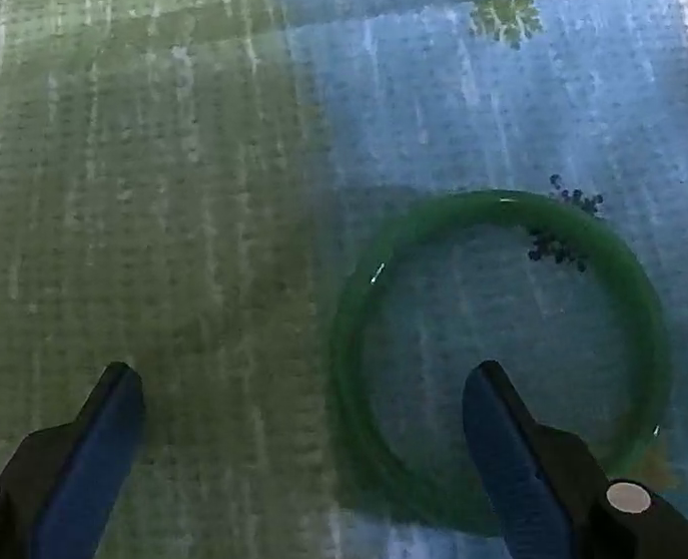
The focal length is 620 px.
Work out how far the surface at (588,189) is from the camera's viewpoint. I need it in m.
Roughly 0.136 m.

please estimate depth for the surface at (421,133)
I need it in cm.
It's roughly 14.0 cm from the lens.

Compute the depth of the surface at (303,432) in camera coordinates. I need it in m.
About 0.116 m from the camera.

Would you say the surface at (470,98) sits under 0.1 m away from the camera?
no

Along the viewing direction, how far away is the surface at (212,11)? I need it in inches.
The camera is 6.0 in from the surface at (212,11).

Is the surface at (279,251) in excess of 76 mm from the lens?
yes

